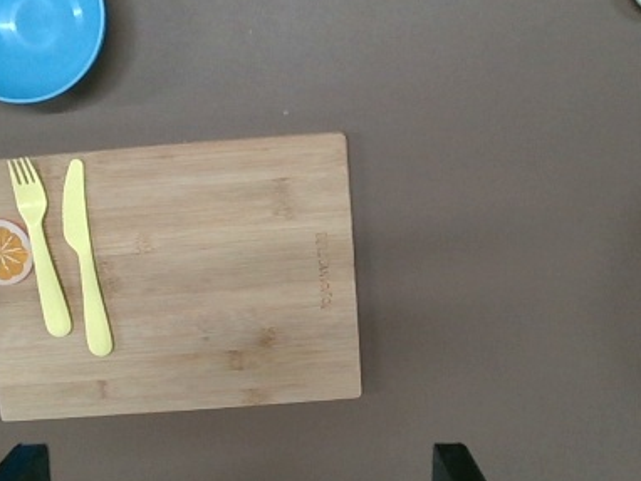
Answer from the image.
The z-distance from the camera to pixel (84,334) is 56.4 cm.
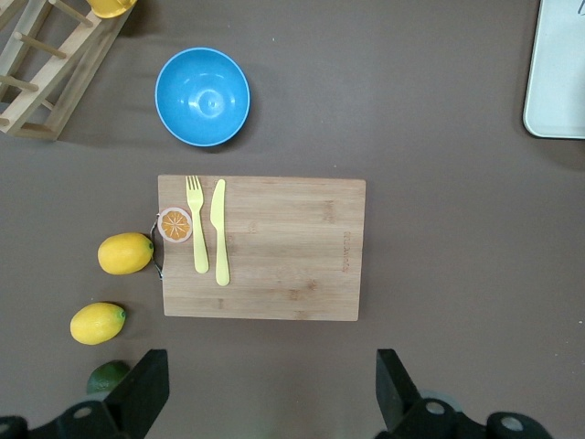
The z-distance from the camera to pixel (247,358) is 62.2 cm.
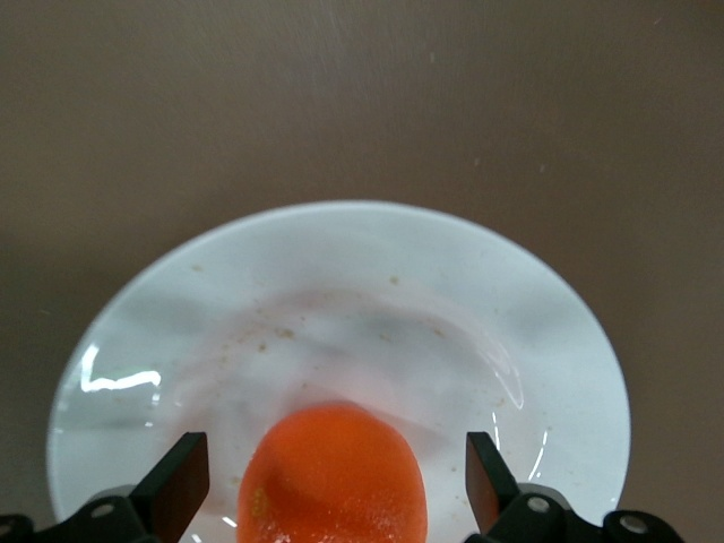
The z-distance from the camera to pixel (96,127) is 15.6 cm.
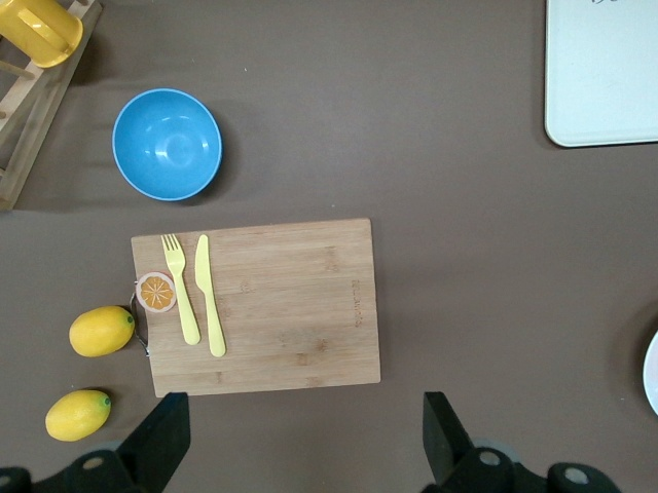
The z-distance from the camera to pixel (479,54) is 51.9 cm.
